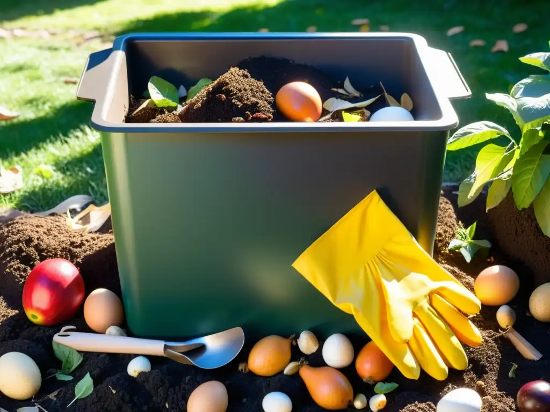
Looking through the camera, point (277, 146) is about 113 cm away.
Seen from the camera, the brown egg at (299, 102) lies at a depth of 126 cm.
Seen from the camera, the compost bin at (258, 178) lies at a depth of 115 cm.
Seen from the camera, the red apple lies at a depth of 128 cm.
